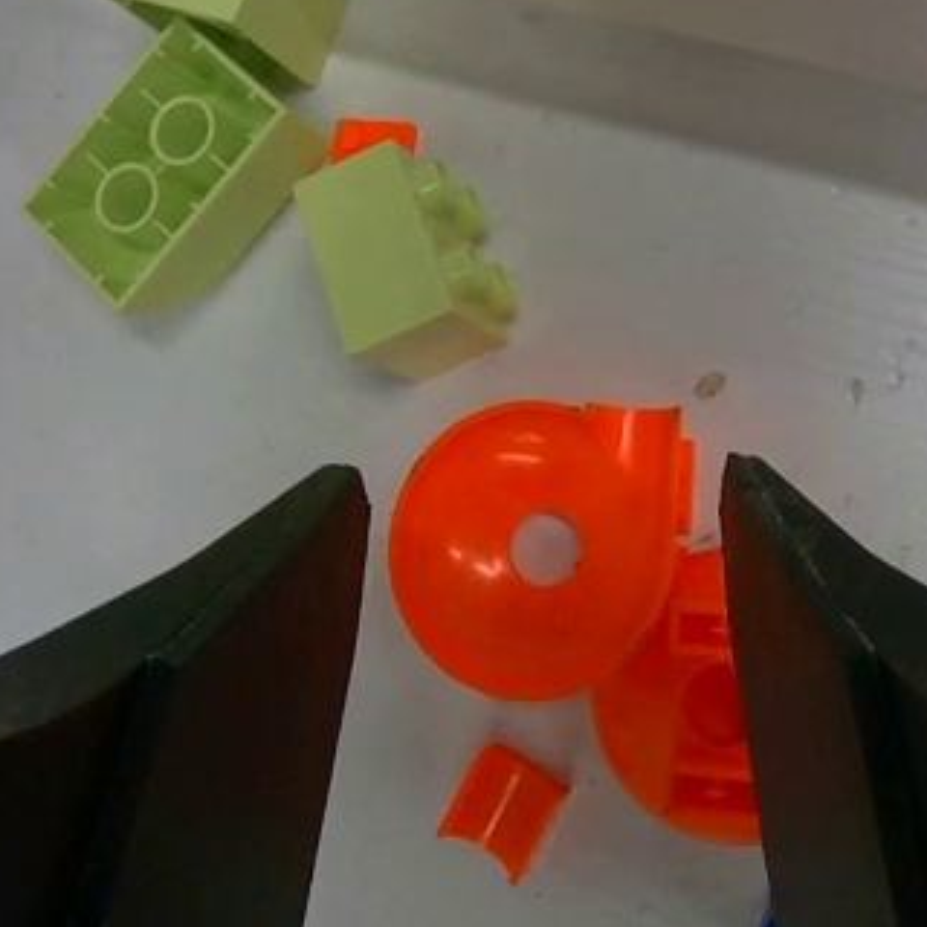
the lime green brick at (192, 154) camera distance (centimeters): 20.7
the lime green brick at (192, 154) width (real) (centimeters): 4.7
